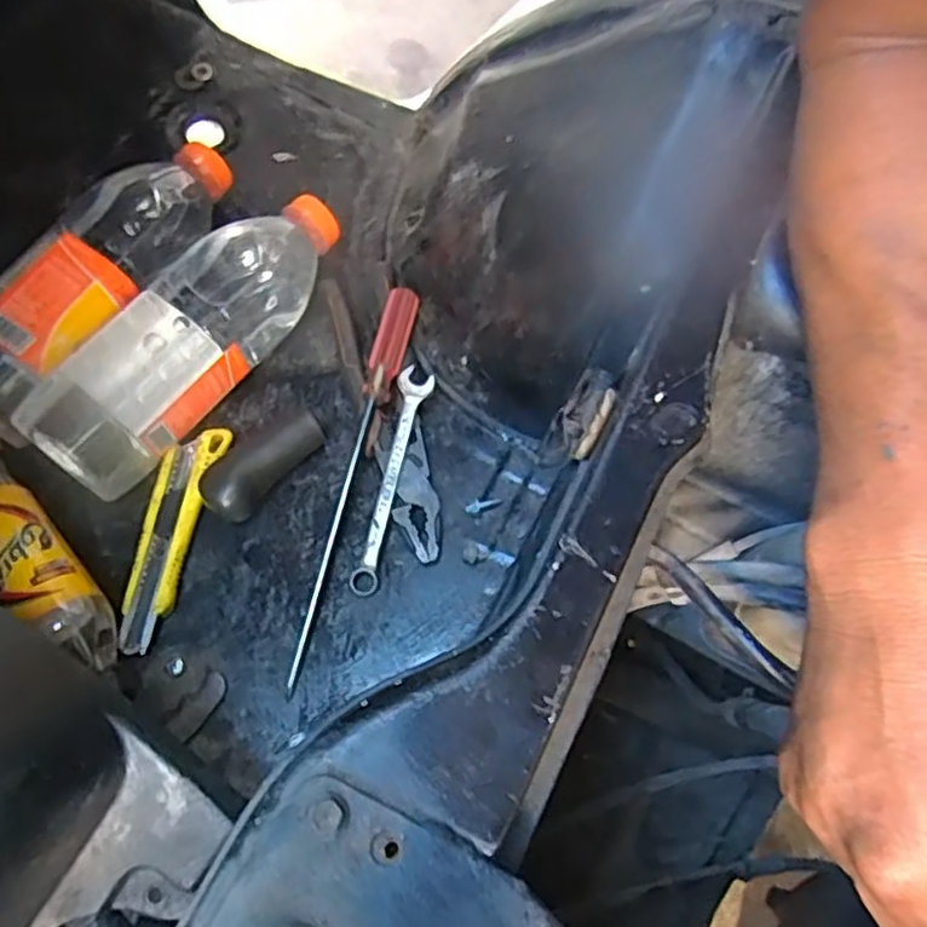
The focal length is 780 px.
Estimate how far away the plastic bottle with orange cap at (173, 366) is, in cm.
54.8
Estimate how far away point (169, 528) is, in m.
0.508
